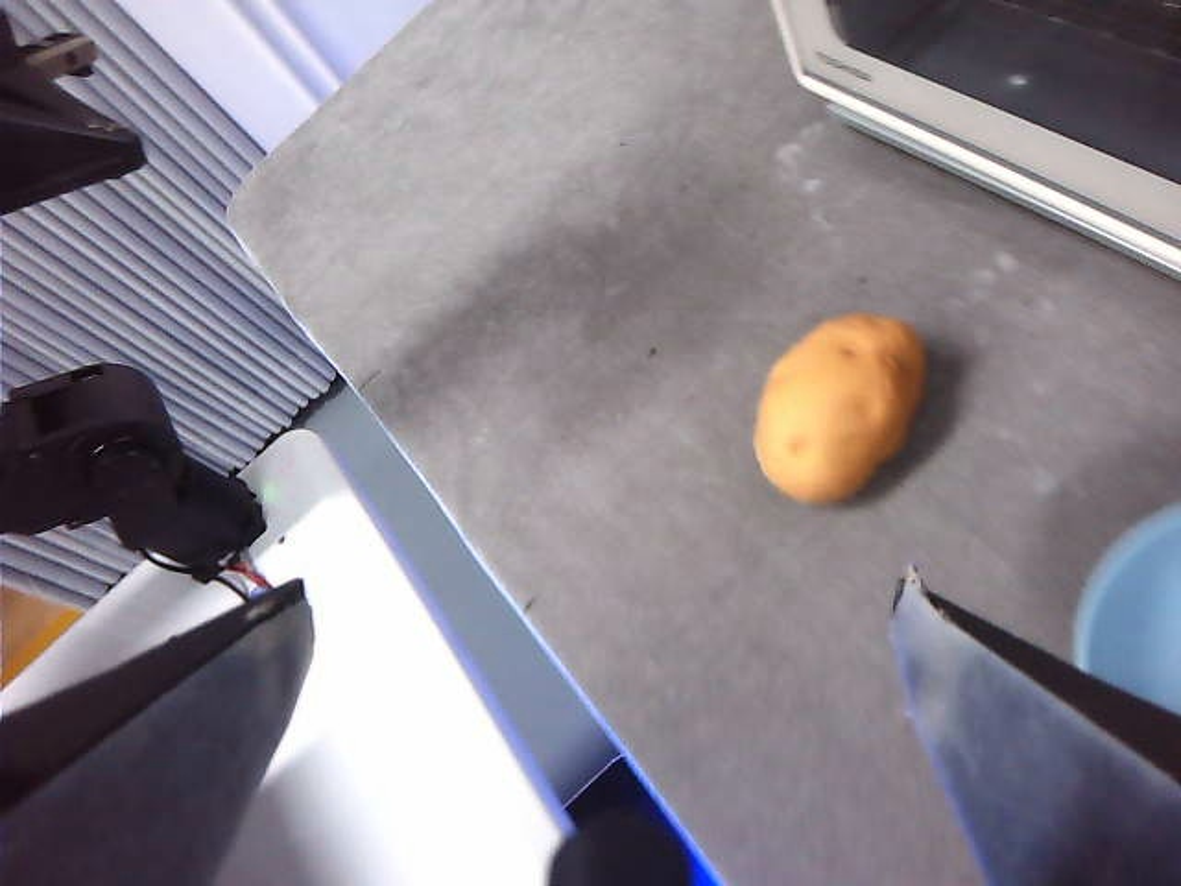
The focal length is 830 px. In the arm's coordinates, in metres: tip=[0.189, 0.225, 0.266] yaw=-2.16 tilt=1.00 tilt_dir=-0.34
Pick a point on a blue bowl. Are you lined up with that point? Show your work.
Blue bowl: pixel (1130, 608)
Where the gripper would land if it went straight down: (826, 834)
Gap right in the picture: about 0.121 m
Gap up in the picture: about 0.063 m
Picture right, in the arm's axes = (cos(yaw), sin(yaw)) = (cos(-2.16), sin(-2.16)) = (-0.556, -0.831)
Picture up, in the arm's axes = (-sin(yaw), cos(yaw)) = (0.831, -0.556)
Move = gap right * picture right + gap up * picture up = 0.121 * (-0.556, -0.831) + 0.063 * (0.831, -0.556) = (-0.015, -0.136) m
New position = tip + move = (0.189, 0.225) + (-0.015, -0.136) = (0.174, 0.089) m
Length of the move = sqrt((-0.015)^2 + (-0.136)^2) = 0.137 m
Lined up (within 0.02 m)? 0.137 >= 0.02, so no
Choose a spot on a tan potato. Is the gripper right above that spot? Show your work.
Tan potato: pixel (842, 395)
Where the gripper would land if it went straight down: (826, 834)
Gap right in the picture: about 0.038 m
Gap up in the picture: about 0.163 m
Picture right, in the arm's axes = (cos(yaw), sin(yaw)) = (cos(-2.16), sin(-2.16)) = (-0.556, -0.831)
Picture up, in the arm's axes = (-sin(yaw), cos(yaw)) = (0.831, -0.556)
Move = gap right * picture right + gap up * picture up = 0.038 * (-0.556, -0.831) + 0.163 * (0.831, -0.556) = (0.114, -0.122) m
New position = tip + move = (0.189, 0.225) + (0.114, -0.122) = (0.303, 0.103) m
Length of the move = sqrt(0.114^2 + (-0.122)^2) = 0.167 m
Lined up (within 0.02 m)? 0.167 >= 0.02, so no
